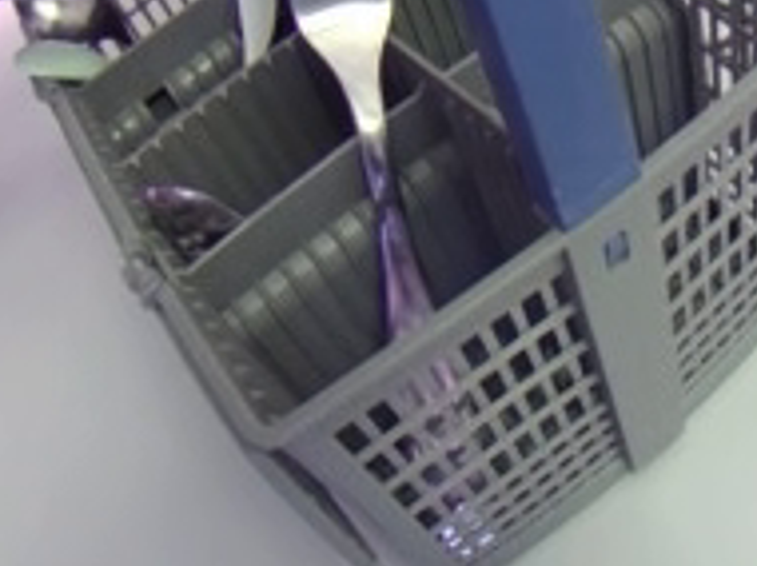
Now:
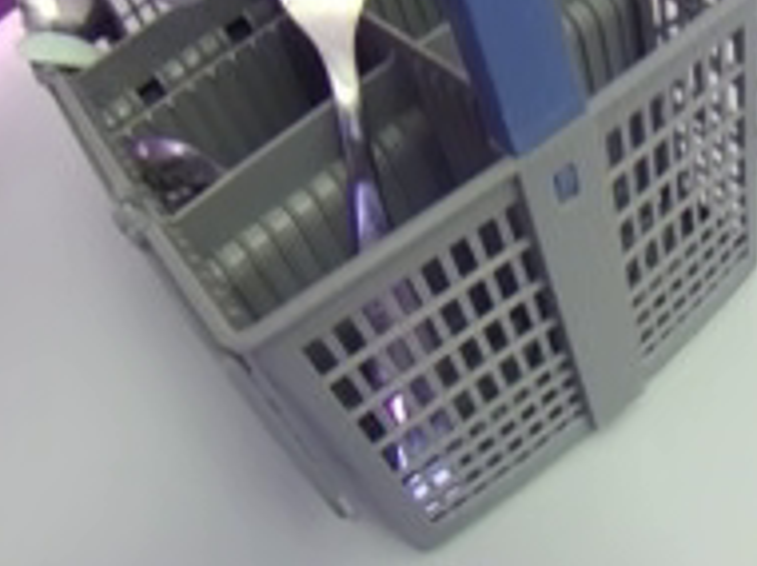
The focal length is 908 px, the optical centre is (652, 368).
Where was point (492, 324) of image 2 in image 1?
[532, 388]
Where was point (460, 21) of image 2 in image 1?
[499, 74]
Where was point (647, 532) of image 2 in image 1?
out of view
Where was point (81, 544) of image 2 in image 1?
out of view
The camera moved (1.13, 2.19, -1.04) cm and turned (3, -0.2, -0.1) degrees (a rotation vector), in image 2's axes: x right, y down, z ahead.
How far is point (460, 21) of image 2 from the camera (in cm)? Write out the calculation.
In image 1: (499, 74)
Lens distortion: too large to triangulate
Estimated depth ≈ 14.8 cm
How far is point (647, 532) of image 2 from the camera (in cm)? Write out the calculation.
In image 1: out of view, so can't triangulate
Estimated depth ≈ 25.4 cm
